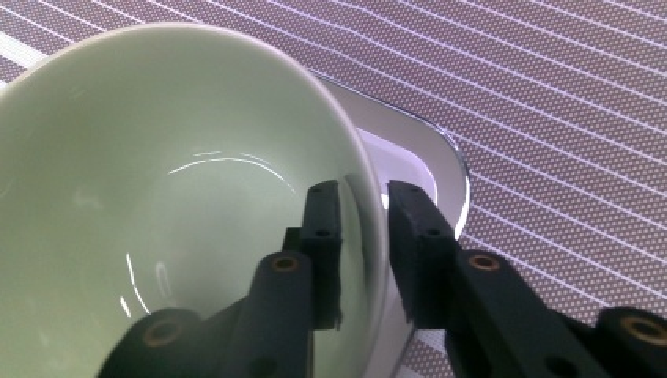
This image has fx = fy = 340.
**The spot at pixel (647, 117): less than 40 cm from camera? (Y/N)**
Y

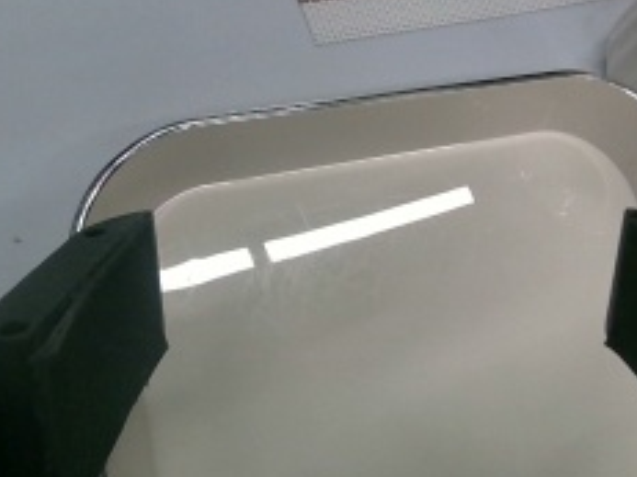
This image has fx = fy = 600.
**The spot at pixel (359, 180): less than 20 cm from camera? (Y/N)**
Y

